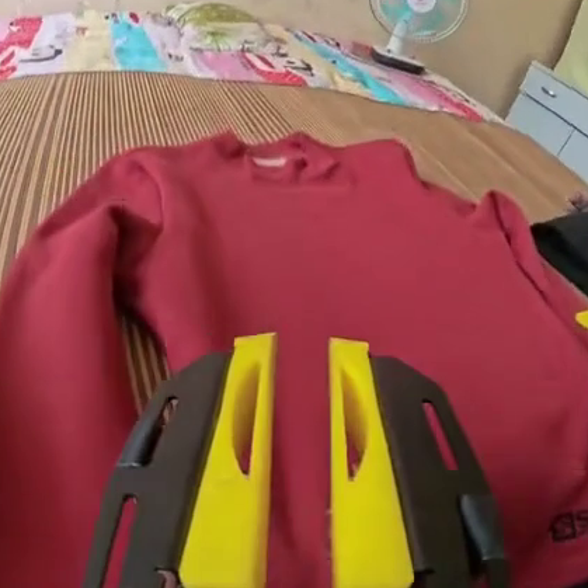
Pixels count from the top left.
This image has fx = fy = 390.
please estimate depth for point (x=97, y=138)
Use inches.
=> 25.0
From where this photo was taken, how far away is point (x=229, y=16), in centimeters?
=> 150.0
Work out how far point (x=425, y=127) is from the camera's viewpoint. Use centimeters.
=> 117.3
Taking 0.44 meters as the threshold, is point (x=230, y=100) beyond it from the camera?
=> Yes.
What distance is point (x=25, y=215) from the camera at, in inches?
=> 17.8
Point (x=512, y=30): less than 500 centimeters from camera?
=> Yes.
